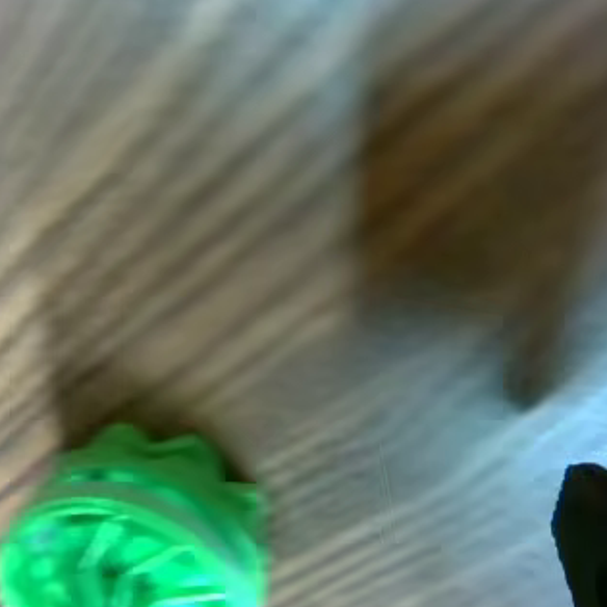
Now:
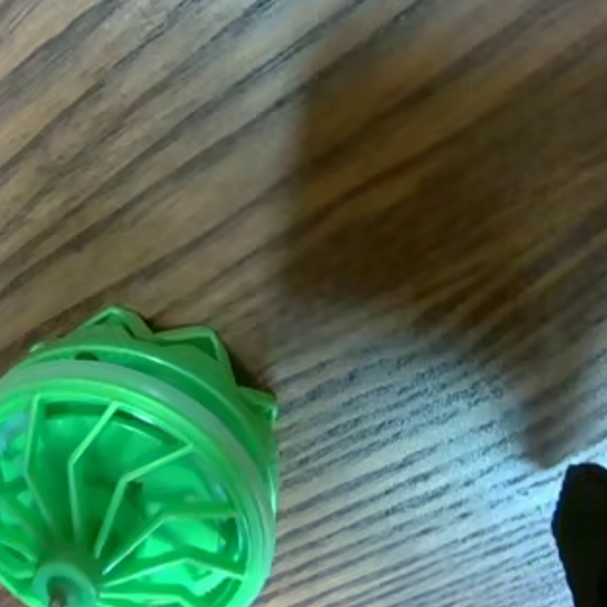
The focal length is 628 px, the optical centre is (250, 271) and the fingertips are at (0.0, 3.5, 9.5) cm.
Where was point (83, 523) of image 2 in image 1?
out of view
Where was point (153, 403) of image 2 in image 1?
[147, 512]
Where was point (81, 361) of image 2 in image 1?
[95, 479]
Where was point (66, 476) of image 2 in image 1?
[85, 574]
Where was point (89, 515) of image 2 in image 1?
[103, 602]
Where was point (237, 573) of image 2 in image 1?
out of view
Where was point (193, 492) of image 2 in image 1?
[186, 578]
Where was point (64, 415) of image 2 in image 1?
[83, 523]
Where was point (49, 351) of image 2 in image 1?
[71, 470]
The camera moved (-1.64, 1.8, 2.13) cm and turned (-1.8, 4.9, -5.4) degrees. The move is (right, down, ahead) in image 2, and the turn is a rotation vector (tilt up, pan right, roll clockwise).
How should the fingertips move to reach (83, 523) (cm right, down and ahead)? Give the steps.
In image 1: out of view, so can't triangulate
Estimated depth ≈ 8.6 cm
Right of the camera = (x − centre x) × depth / focal length = (83 − 250) × 8.6 / 628 = -2.3 cm
Down from the camera = (y − centre y) × depth / focal length = (523 − 271) × 8.6 / 628 = 3.5 cm
Offset = (right, down, depth) − fingertips = (-2.3, 3.5, 8.6) − (0.0, 3.5, 9.5) = (-2.3, 0.0, -0.9) cm
Between the fingers? maybe
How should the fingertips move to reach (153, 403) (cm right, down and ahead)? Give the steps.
In image 1: (147, 512)
Lens distortion: small
Without the rotation = (147, 512) rotated by (1.8, -4.9, 5.4) degrees = (71, 481)
Shift in x = 71 − 153 = -82 px
Pixels from centre = 71 − 250 = -179 px
Depth = (focal length × move right − pixels from centre × move ahead) / shift = (628 × (-1.64) − (-179) × 2.13) / (-82) = (-1029.92 − (-381.27)) / (-82) = -648.65 / (-82) = 7.9 cm
Right of the camera = (x − centre x) × depth / focal length = (153 − 250) × 7.9 / 628 = -1.2 cm
Down from the camera = (y − centre y) × depth / focal length = (403 − 271) × 7.9 / 628 = 1.7 cm
Offset = (right, down, depth) − fingertips = (-1.2, 1.7, 7.9) − (0.0, 3.5, 9.5) = (-1.2, -1.8, -1.6) cm
Between the fingers? no
